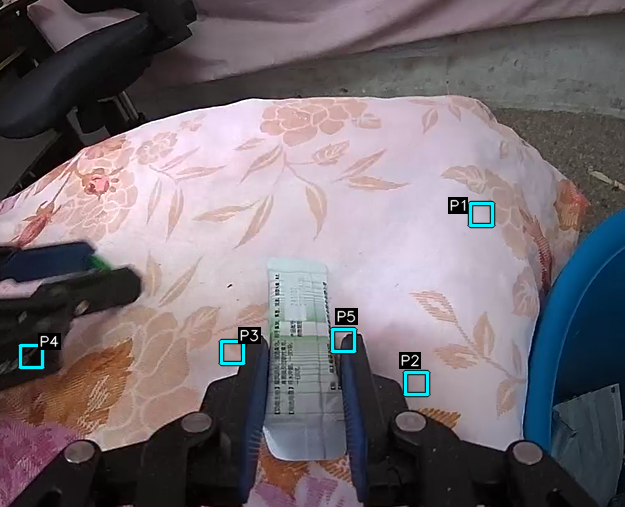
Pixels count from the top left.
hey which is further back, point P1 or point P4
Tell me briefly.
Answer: Depth comparison of point P1 and point P4: the farther is point P1.
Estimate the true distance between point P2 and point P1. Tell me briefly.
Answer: Point P2 and point P1 sit about 8.2 centimetres from each other.
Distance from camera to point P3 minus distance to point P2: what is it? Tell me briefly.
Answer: From the camera, point P3 is more distant than point P2 by 2.4 centimetres.
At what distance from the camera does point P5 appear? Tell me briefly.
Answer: Looking through the camera, point P5 is about 11.6 centimetres away.
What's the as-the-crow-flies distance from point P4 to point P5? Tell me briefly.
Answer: distance from point P4 to point P5 is roughly 10.9 centimetres
